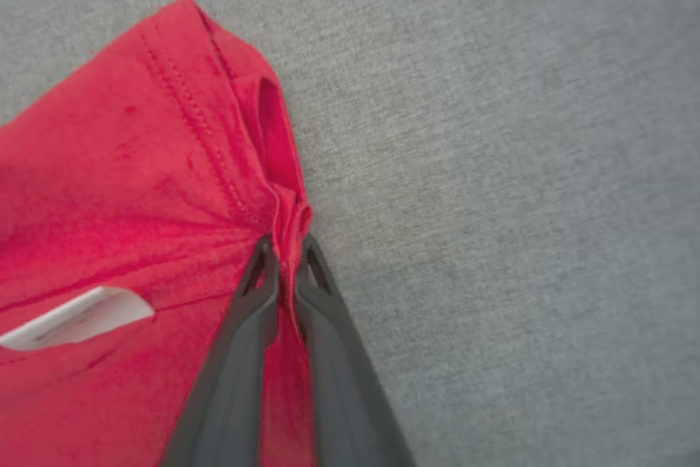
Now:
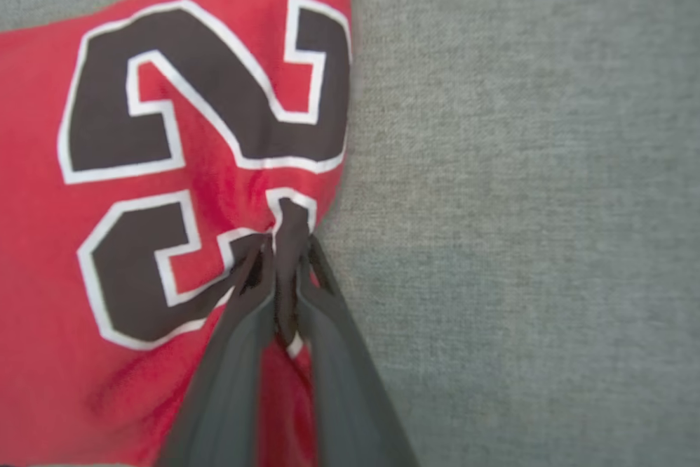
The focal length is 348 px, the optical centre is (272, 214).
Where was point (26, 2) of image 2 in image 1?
out of view
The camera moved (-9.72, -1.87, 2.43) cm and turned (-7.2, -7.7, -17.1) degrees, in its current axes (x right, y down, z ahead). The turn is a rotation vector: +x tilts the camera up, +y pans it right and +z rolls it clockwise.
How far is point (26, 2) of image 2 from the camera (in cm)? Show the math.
Same point in image 1: out of view, so can't triangulate
Estimated depth ≈ 13.6 cm
